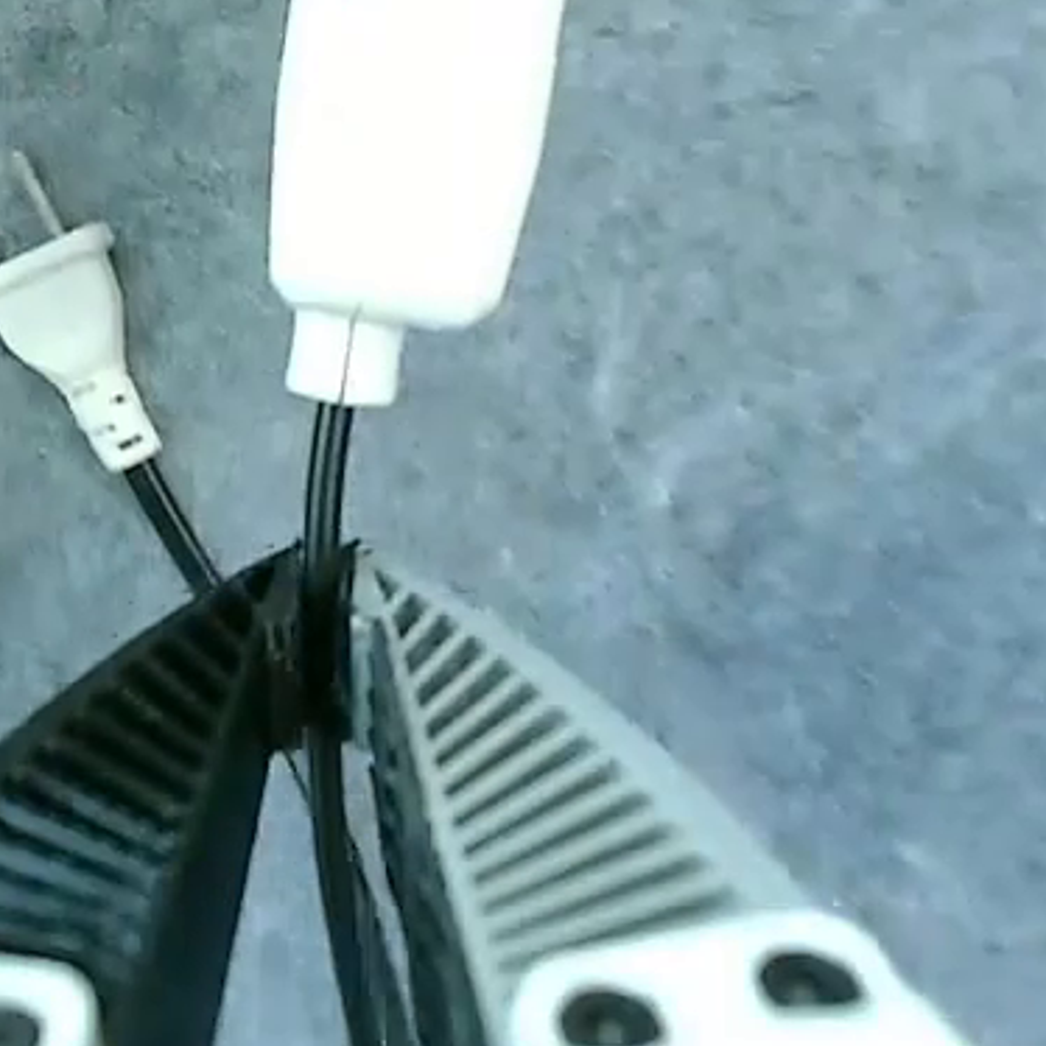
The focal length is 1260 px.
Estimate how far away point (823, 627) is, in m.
0.192
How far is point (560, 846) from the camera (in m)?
0.088
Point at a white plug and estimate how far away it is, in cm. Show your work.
Position in the image: (54, 303)
Edges: (12, 354), (111, 268)
Size in the image = √((111 − 12)² + (354 − 268)²) = 131 px
Physical size ≈ 2.1 cm
Distance = focal length × physical size / size in the image = 1260 × 2.1 / 131 = 20.2 cm
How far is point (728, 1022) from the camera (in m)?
0.071
